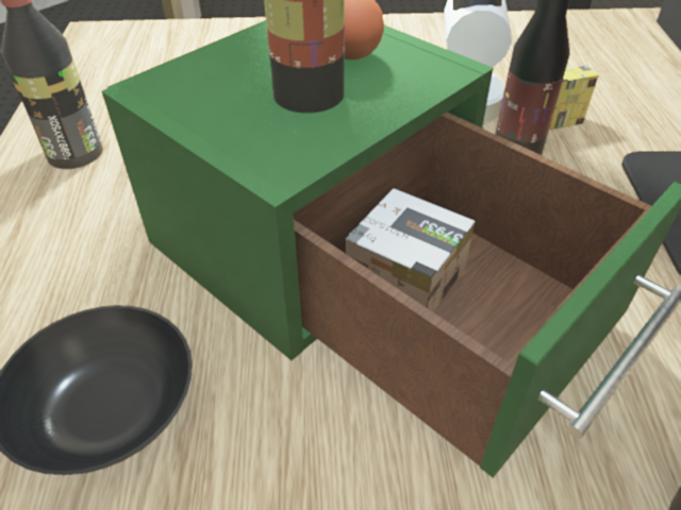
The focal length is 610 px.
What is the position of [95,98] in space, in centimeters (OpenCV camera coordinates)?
(-34.2, -21.9, 84.8)

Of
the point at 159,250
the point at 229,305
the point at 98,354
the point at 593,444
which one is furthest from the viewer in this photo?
the point at 159,250

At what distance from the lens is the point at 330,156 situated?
0.45 m

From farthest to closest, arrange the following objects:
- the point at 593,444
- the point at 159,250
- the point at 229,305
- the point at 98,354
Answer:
the point at 159,250 > the point at 229,305 > the point at 98,354 > the point at 593,444

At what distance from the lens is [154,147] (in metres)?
0.50

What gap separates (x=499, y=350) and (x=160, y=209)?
332 millimetres

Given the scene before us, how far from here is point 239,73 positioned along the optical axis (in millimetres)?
537

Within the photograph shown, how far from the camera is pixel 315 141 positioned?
18.22 inches

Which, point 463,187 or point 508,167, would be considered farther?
point 463,187

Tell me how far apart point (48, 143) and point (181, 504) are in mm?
465

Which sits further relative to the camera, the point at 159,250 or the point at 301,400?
the point at 159,250

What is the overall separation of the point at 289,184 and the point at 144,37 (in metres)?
0.69

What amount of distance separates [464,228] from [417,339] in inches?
6.09

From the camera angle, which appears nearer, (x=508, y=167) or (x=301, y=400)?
(x=301, y=400)

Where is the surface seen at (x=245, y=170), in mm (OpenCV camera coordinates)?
(-69, -61, 437)

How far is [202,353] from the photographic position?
0.54m

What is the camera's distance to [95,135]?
73.5cm

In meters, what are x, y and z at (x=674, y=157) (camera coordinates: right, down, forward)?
(0.400, -0.117, 0.728)

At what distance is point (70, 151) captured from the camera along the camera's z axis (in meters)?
0.72

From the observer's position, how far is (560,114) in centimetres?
77.3

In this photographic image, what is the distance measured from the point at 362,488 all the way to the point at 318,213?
220 millimetres

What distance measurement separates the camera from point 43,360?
50.9cm

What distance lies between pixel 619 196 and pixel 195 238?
0.36 metres
